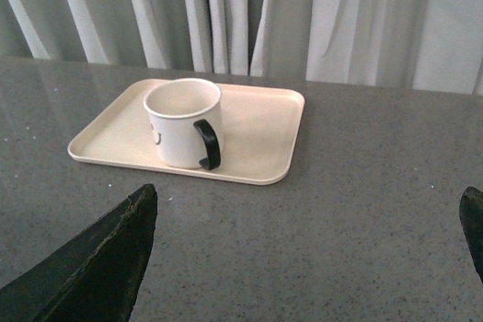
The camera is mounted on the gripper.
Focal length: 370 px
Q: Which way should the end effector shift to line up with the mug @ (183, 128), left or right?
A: Going by the photo, left.
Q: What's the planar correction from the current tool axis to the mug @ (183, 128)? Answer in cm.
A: It's 12.0 centimetres left and 15.8 centimetres down.
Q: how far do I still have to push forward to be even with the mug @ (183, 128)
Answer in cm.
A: That'd be 28.6 centimetres.
